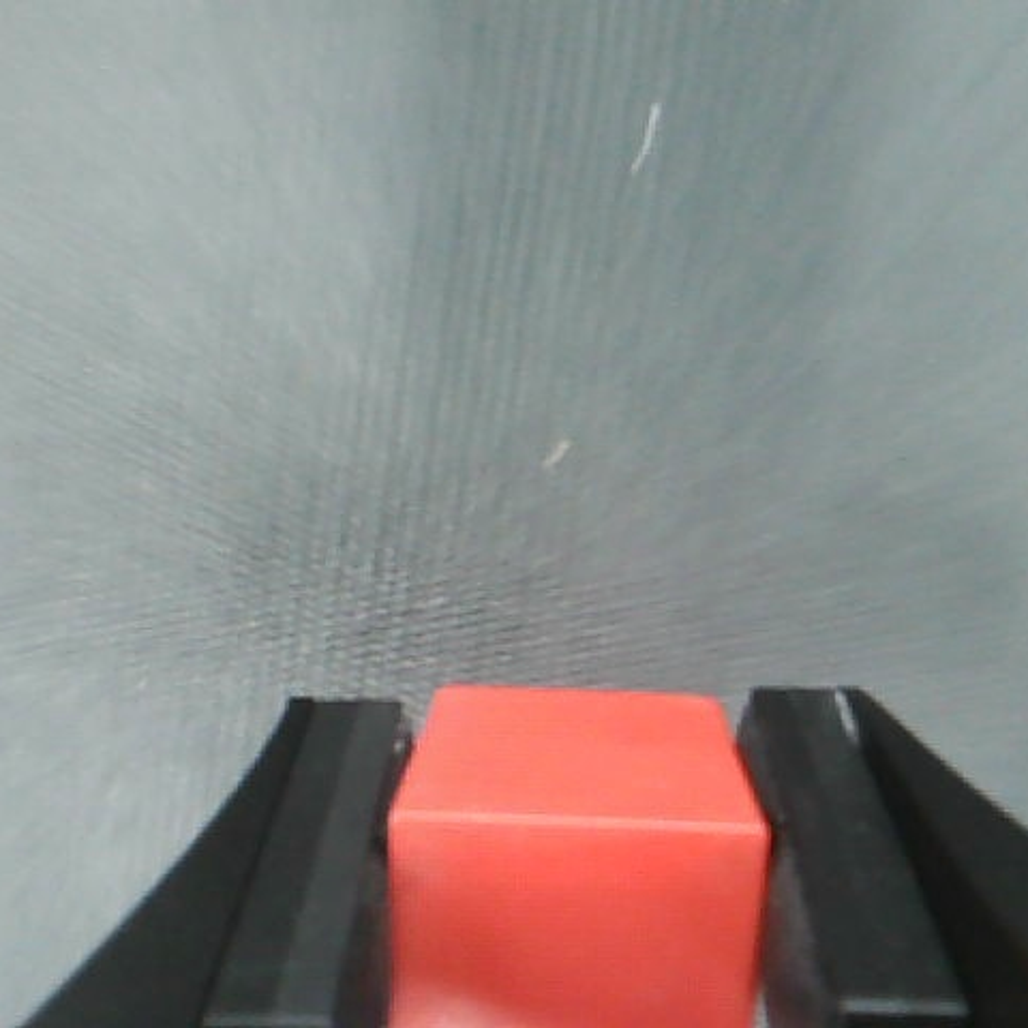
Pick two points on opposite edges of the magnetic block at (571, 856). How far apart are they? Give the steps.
Actual size ≈ 3.2 cm
Edges: (390, 856), (767, 856)
Size in the image = 767 - 390 = 377 px
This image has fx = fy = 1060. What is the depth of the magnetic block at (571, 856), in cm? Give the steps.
Distance from the camera = focal length × actual size / size in the image = 1060 × 3.2 / 377 = 9.0 cm
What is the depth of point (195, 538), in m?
0.16
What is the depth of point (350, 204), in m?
0.15
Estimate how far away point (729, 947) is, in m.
0.09
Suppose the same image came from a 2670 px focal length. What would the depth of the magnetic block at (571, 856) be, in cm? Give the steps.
Distance from the camera = focal length × actual size / size in the image = 2670 × 3.2 / 377 = 22.7 cm
